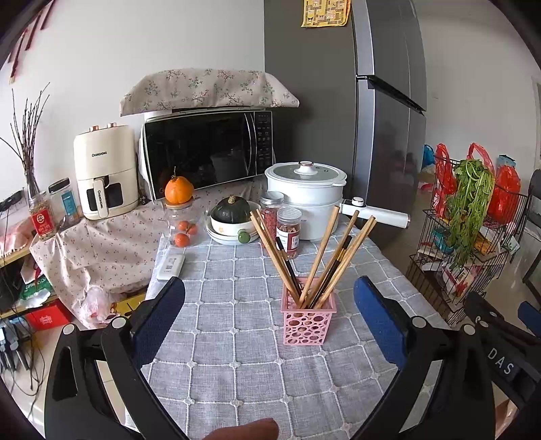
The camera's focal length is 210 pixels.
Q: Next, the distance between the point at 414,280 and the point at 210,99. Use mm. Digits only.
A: 923
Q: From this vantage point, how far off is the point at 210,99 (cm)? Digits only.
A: 53.1
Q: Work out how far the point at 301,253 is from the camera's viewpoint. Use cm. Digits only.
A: 53.7
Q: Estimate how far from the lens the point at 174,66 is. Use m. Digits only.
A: 0.666
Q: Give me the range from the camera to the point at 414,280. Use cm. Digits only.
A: 61.1
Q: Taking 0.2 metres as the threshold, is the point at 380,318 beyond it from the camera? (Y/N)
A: N
